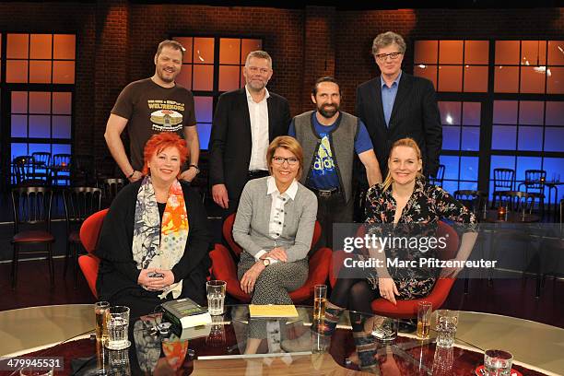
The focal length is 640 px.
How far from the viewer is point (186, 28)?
11.7 metres

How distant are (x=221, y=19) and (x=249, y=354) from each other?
32.5 ft

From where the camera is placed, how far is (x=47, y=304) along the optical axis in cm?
505

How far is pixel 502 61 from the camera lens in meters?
11.3

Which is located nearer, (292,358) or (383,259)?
(292,358)

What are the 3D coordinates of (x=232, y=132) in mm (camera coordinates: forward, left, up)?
(4449, 343, 387)

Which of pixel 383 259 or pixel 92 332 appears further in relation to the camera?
pixel 383 259

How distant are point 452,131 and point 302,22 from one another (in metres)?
3.35

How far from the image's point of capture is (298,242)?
3838 millimetres

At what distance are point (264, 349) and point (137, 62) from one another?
32.2 ft

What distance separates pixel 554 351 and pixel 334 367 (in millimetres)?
2454

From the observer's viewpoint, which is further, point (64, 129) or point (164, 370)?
point (64, 129)

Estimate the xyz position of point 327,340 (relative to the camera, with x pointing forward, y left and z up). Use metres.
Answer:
(2.69, -0.19, -0.64)

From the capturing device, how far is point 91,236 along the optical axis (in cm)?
366

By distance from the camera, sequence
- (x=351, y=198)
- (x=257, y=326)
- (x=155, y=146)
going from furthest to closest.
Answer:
(x=351, y=198) → (x=155, y=146) → (x=257, y=326)

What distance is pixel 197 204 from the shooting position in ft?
12.0

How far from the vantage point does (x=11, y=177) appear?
39.5 feet

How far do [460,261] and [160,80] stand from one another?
2.27 meters

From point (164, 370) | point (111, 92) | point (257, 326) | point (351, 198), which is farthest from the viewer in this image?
point (111, 92)

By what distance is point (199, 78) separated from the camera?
11.8 metres

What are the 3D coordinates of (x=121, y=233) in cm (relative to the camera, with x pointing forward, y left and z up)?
(345, 87, -25)

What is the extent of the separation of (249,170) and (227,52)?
25.1 ft

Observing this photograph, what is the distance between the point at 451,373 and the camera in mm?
2391
